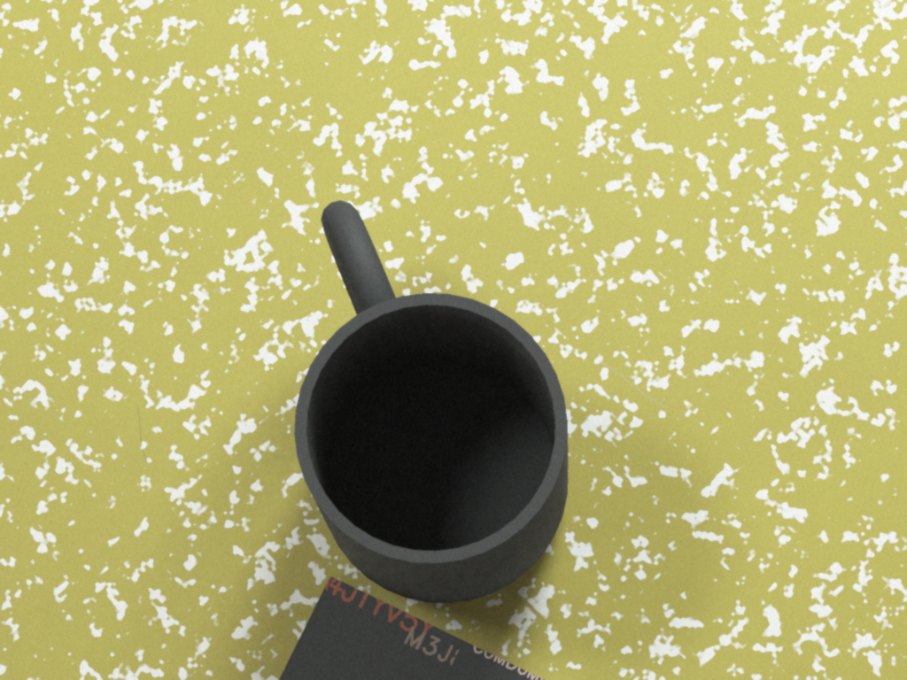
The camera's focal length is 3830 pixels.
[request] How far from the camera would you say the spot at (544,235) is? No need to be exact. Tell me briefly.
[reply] Roughly 41 inches from the viewpoint.
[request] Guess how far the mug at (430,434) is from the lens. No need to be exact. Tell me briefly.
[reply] That's 41 inches.
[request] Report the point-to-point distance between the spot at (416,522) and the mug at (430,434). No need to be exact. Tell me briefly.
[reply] Close to 1 inch.
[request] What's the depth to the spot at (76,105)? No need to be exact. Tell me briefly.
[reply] Depth: 42 inches.
